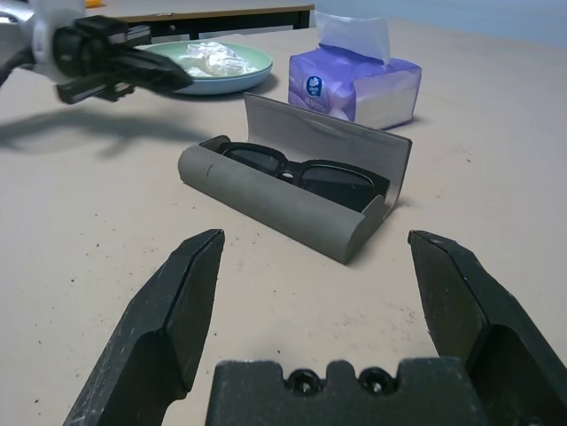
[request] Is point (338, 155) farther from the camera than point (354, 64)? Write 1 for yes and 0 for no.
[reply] 0
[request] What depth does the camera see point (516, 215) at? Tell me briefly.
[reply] Close to 0.260 meters.
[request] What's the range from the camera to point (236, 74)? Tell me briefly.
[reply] Roughly 0.463 meters from the viewpoint.
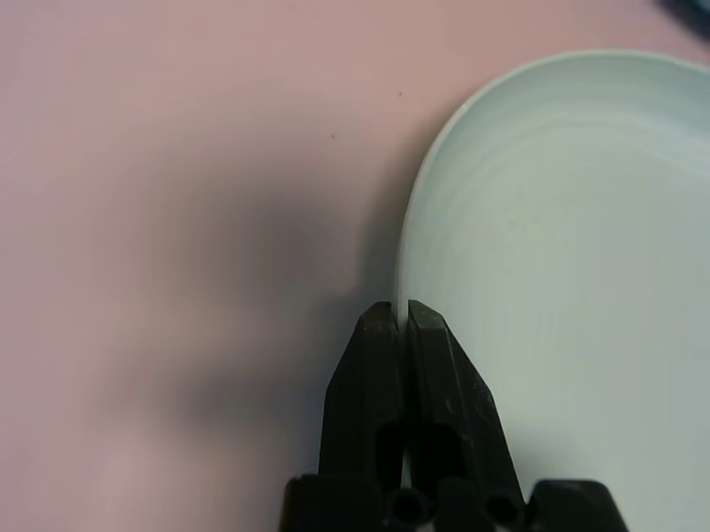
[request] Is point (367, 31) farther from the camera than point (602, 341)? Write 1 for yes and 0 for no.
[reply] 1
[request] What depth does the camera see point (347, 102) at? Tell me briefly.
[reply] Close to 0.156 meters.
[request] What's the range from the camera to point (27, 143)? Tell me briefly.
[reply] Roughly 0.141 meters from the viewpoint.
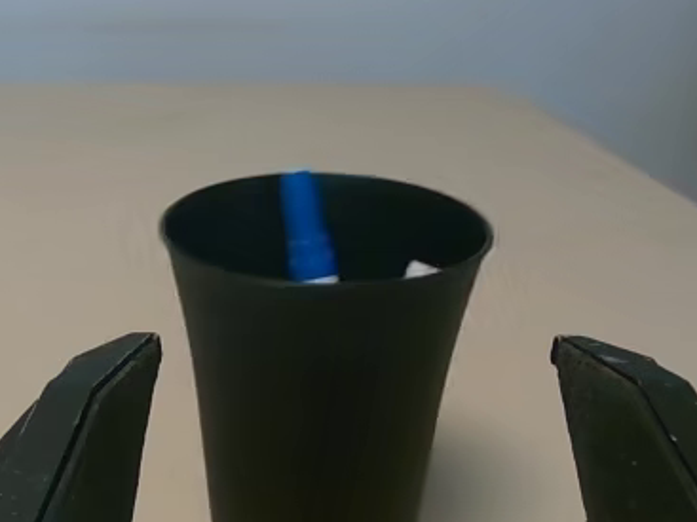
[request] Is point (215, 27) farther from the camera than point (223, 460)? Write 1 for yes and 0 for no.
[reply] 1
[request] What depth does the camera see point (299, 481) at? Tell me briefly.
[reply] Close to 0.184 meters.
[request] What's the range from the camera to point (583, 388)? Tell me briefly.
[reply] Roughly 0.119 meters from the viewpoint.
